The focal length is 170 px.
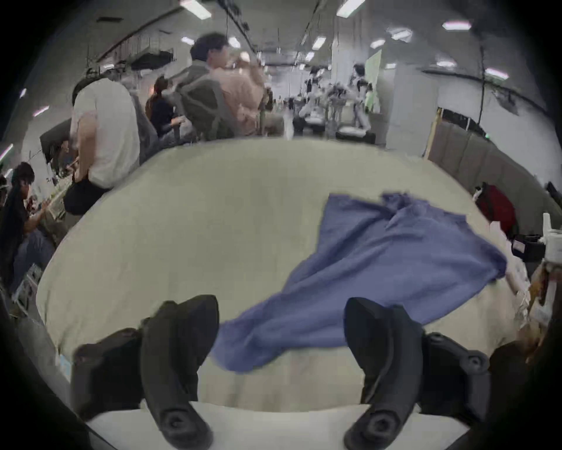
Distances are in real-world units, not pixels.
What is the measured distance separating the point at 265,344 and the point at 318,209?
0.310 m

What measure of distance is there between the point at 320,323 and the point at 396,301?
5.00 inches

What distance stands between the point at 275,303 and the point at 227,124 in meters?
1.100

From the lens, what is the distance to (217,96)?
0.706m

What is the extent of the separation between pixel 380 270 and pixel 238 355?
0.828ft

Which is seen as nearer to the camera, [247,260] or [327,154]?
[247,260]

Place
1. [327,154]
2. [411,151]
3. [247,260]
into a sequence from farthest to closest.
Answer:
[411,151] → [327,154] → [247,260]

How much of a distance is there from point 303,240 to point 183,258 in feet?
0.773

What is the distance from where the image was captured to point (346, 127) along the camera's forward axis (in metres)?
2.439

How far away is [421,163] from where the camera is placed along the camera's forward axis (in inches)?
32.14

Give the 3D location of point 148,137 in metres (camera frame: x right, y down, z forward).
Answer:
(-1.101, -0.730, 0.959)

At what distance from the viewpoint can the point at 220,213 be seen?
0.382 meters

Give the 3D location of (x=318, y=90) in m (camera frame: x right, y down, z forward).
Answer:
(0.731, -2.688, 2.574)

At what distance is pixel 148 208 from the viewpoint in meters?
0.405

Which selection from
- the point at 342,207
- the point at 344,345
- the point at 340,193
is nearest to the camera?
the point at 344,345

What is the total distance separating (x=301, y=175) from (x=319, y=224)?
0.241m

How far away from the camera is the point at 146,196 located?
46.4cm

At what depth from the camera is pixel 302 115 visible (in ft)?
9.988

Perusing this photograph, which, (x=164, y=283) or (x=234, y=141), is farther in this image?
(x=234, y=141)

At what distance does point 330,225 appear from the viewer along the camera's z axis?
1.103ft

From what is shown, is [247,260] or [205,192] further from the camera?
[205,192]

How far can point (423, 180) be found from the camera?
1.956 feet

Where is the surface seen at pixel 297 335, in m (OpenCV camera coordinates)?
(0.021, 0.144, 0.188)
